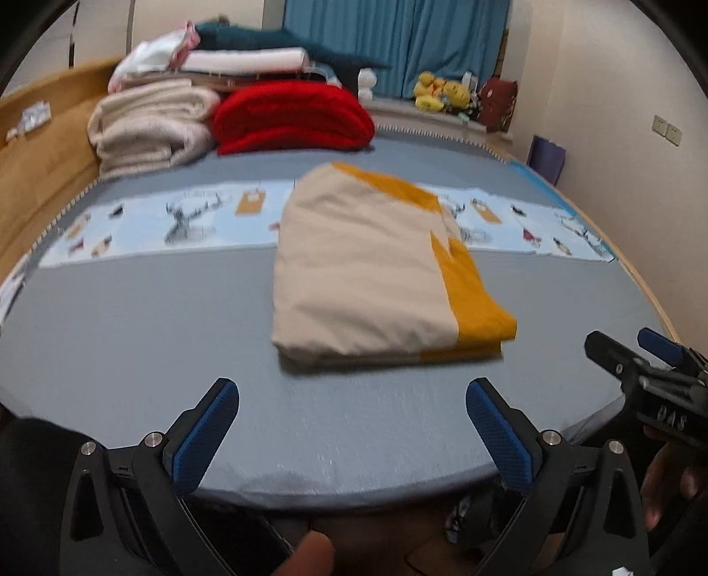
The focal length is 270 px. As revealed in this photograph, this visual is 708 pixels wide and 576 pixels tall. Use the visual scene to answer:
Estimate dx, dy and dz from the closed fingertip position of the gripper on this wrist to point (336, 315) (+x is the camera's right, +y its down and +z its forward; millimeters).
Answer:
(-17, -20, 157)

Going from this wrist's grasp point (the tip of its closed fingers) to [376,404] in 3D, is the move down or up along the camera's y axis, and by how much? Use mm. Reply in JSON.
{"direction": "down", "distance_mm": 78}

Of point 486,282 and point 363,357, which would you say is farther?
point 486,282

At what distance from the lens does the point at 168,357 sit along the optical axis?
0.291 metres

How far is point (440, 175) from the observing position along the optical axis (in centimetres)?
81.6

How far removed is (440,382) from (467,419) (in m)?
0.058

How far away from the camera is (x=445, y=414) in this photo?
279 mm

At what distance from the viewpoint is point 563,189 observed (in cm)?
113.6

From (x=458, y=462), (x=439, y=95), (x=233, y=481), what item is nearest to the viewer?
(x=233, y=481)

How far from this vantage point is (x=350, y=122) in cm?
78.1

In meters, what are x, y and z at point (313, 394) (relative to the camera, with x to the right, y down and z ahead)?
(-0.043, 0.102, 0.285)

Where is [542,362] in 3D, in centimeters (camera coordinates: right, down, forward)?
(28.8, 9.3, 33.5)

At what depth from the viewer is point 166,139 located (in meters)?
0.658

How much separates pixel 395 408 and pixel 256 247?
35.3 cm

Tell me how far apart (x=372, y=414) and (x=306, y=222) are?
279 mm

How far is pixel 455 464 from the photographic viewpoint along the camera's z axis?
23.8 cm

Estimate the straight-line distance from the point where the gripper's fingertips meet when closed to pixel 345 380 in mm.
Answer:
180

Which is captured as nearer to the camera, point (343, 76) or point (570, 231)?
point (570, 231)

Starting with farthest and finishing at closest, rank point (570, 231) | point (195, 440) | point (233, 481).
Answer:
point (570, 231) → point (233, 481) → point (195, 440)

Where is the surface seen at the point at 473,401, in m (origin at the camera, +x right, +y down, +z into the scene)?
(0.052, 0.043, 0.104)

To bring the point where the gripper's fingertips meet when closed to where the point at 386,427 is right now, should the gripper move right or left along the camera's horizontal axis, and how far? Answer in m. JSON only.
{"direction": "right", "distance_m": 0.035}

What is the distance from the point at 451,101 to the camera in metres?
1.185

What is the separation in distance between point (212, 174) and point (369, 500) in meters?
0.871

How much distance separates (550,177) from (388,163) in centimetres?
108.0

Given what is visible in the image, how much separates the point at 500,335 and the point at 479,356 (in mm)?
50

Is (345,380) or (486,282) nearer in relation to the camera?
(345,380)

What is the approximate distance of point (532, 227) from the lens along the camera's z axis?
2.126 ft
